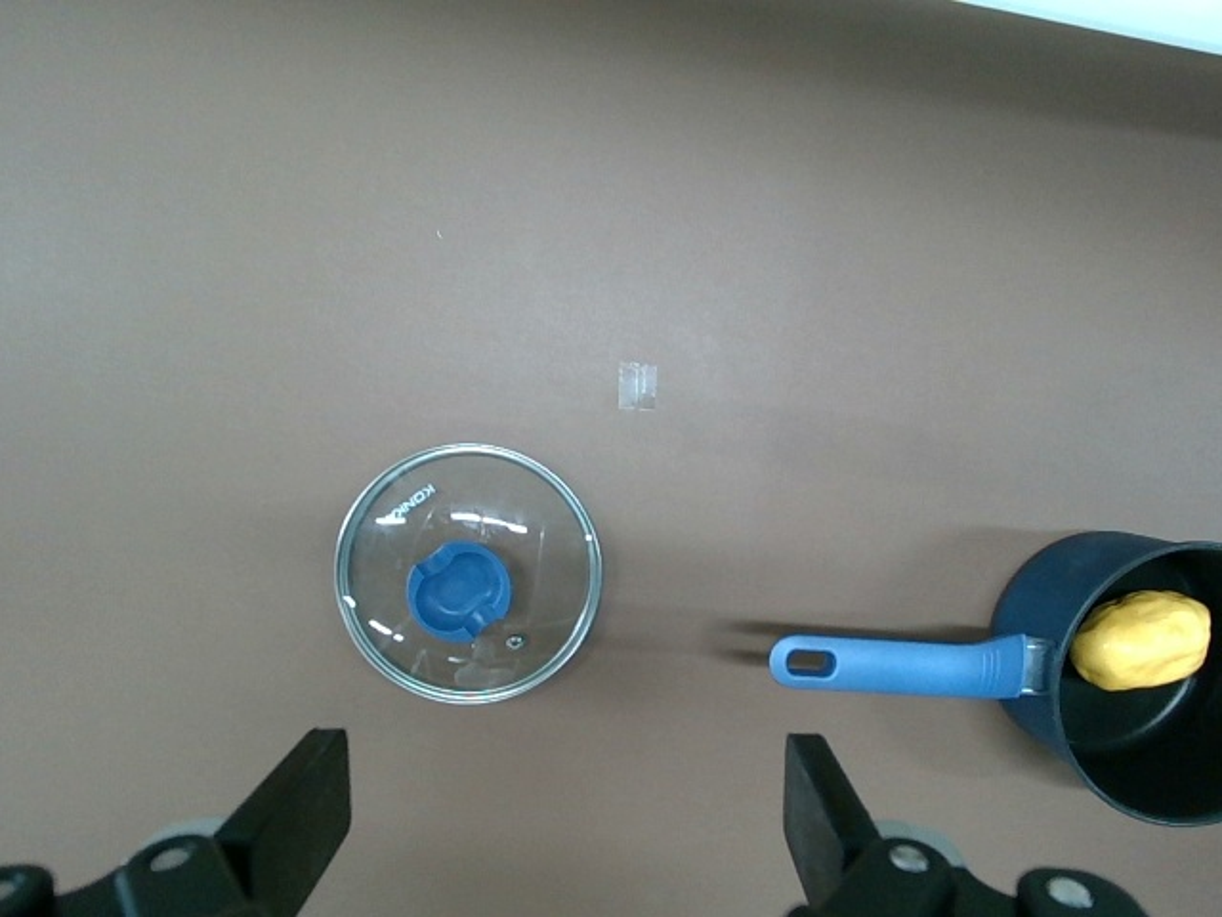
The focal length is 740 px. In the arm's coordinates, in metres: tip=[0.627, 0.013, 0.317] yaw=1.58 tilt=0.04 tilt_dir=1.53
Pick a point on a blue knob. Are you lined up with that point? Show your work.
Blue knob: at (461, 591)
Going straight down, the gripper lands at: (581, 519)
Gap right in the image: about -0.071 m
Gap up in the image: about -0.034 m
Image right, in the arm's axes = (cos(yaw), sin(yaw)) = (cos(1.58), sin(1.58)) = (-0.009, 1.000)
Image up, in the arm's axes = (-sin(yaw), cos(yaw)) = (-1.000, -0.009)
Move = gap right * image right + gap up * image up = -0.071 * (-0.009, 1.000) + (-0.034) * (-1.000, -0.009) = (0.035, -0.071) m
Target = tip + move = (0.627, 0.013) + (0.035, -0.071) = (0.662, -0.058) m
Distance to move = sqrt(0.035^2 + (-0.071)^2) = 0.079 m
Lined up (within 0.02 m)? 0.079 >= 0.02, so no
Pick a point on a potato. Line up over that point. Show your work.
Potato: at (1148, 639)
Going straight down, the gripper lands at: (581, 519)
Gap right in the image: about 0.348 m
Gap up in the image: about -0.074 m
Image right, in the arm's axes = (cos(yaw), sin(yaw)) = (cos(1.58), sin(1.58)) = (-0.009, 1.000)
Image up, in the arm's axes = (-sin(yaw), cos(yaw)) = (-1.000, -0.009)
Move = gap right * image right + gap up * image up = 0.348 * (-0.009, 1.000) + (-0.074) * (-1.000, -0.009) = (0.071, 0.349) m
Target = tip + move = (0.627, 0.013) + (0.071, 0.349) = (0.698, 0.362) m
Distance to move = sqrt(0.071^2 + 0.349^2) = 0.356 m
Lined up before the move (within 0.02 m)? 0.356 >= 0.02, so no
